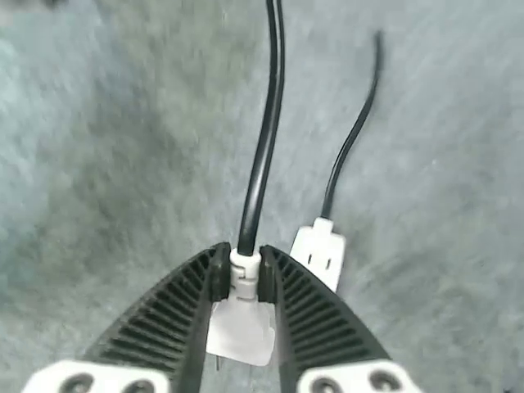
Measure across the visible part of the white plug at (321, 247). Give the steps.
Real size ≈ 3.4 cm
Opposite edges: (299, 229), (341, 264)
Size in the image = √((341 - 299)² + (264 - 229)²) = 55 px
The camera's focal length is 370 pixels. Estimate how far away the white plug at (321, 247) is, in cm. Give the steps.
Depth = focal length × real size / size in the image = 370 × 3.4 / 55 = 22.9 cm
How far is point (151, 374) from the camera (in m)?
0.072
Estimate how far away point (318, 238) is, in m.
0.230
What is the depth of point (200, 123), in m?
0.237
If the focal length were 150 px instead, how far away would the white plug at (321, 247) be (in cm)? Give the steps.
Depth = focal length × real size / size in the image = 150 × 3.4 / 55 = 9.3 cm
